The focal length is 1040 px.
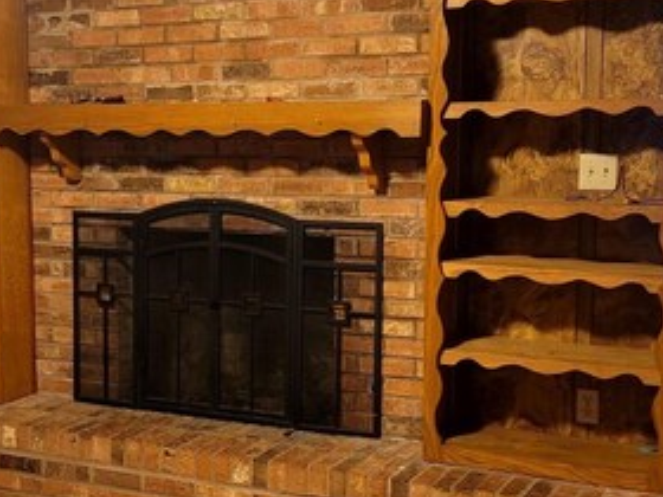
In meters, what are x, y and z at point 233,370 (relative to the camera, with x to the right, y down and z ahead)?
(-0.35, 0.43, 3.65)

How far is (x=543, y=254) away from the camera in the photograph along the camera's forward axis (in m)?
3.30

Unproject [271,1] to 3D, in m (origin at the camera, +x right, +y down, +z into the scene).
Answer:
(-0.21, -0.83, 3.48)

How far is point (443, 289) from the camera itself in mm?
3189

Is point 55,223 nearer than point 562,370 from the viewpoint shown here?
No

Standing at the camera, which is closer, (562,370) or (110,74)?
(562,370)

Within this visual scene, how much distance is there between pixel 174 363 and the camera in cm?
373

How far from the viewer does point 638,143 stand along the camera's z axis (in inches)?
124

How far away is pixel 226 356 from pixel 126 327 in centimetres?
43

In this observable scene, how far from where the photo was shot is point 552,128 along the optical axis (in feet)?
10.7

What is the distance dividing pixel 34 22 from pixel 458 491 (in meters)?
2.31

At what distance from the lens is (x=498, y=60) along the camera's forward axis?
10.8 feet

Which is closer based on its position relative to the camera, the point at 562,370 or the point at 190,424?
the point at 562,370

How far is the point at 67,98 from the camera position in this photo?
12.6 ft

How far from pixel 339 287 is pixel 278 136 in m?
0.55

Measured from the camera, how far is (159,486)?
337cm

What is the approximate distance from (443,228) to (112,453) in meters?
1.34

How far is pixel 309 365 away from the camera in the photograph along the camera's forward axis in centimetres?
352

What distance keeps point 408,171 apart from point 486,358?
0.66 metres

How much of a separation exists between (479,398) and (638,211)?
0.85 meters

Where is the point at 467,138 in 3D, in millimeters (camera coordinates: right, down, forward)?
(422, -345, 3311)
